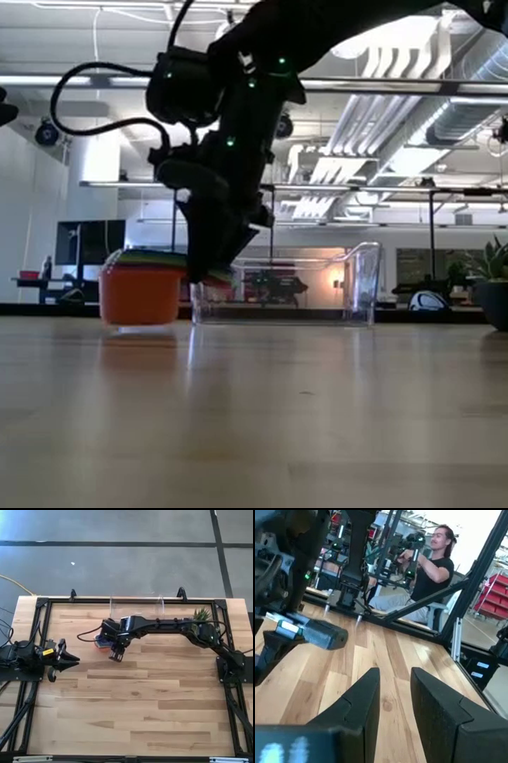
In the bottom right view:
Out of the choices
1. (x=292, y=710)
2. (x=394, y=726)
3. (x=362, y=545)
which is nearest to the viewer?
(x=292, y=710)

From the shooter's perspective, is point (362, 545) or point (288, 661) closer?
point (288, 661)

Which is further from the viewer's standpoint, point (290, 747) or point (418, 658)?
point (418, 658)

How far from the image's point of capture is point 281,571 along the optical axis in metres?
0.216

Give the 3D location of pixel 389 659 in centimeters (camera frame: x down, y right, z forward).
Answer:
(5.6, 1.9, 56.3)

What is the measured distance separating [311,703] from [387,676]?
19.1 cm

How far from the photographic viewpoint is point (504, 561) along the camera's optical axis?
4274 millimetres

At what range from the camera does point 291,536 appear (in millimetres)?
211

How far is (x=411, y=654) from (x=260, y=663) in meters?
0.454

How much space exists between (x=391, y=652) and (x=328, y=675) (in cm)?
23.0

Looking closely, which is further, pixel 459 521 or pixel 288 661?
pixel 459 521

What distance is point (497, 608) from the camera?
443.8 centimetres

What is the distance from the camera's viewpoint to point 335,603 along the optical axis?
750 mm

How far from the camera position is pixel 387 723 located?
35.2 centimetres

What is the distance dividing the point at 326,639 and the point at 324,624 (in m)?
0.022

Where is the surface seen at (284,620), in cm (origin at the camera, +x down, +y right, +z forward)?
(-1.7, -10.0, 23.3)

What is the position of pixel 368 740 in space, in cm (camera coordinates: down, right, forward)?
(2.9, -0.4, 6.4)

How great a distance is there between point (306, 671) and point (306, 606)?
1.122ft

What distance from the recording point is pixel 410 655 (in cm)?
63.5

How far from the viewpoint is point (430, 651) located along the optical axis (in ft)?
2.346

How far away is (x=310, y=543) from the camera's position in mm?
233

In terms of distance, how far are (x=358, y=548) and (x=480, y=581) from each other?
1.293 feet

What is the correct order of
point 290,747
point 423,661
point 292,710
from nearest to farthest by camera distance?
point 290,747 → point 292,710 → point 423,661
